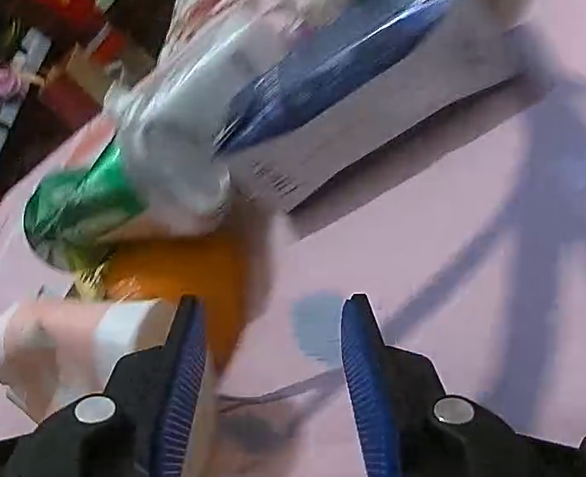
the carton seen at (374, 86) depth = 19 centimetres
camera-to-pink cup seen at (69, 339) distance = 16 centimetres
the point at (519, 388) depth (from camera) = 14 centimetres
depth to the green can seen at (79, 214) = 22 centimetres
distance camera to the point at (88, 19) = 187 centimetres
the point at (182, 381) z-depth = 9 centimetres
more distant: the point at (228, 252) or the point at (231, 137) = the point at (228, 252)
